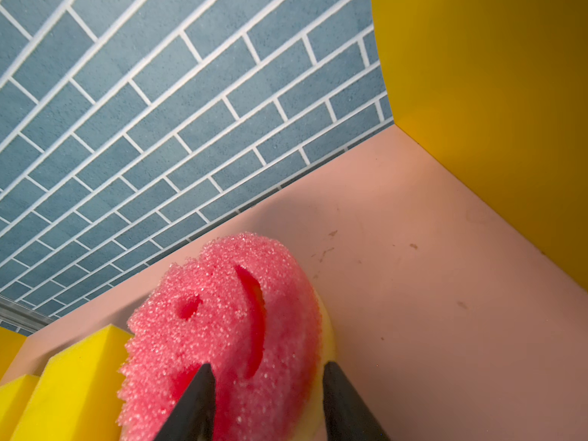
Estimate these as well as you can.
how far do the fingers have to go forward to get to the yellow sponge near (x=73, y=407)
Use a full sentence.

Ignoring sideways offset, the yellow sponge near (x=73, y=407) is ahead of the fingertips along the tool axis by 0.033 metres.

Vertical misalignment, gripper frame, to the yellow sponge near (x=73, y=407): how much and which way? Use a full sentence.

To bring the jaws onto the yellow sponge near (x=73, y=407) vertically in the wrist view, the gripper should travel 0.072 metres down.

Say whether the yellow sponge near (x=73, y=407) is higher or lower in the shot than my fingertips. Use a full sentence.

The yellow sponge near (x=73, y=407) is lower in the shot.

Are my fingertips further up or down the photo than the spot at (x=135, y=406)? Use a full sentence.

In the photo, the fingertips appear further up.

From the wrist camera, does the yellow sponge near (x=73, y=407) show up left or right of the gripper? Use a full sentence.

To grasp the yellow sponge near (x=73, y=407), the jaws have to slide left.

